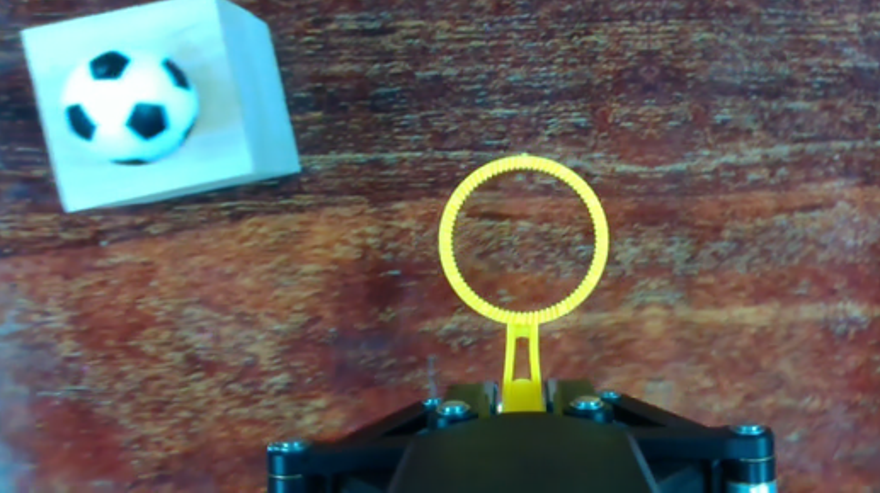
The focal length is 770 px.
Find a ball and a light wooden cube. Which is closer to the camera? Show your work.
Ball: pixel (131, 94), depth: about 20.8 cm
Light wooden cube: pixel (237, 152), depth: about 24.2 cm
Depths: 20.8 < 24.2
Answer: ball
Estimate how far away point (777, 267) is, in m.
0.312
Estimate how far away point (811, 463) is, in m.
0.317
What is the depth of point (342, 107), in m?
0.301
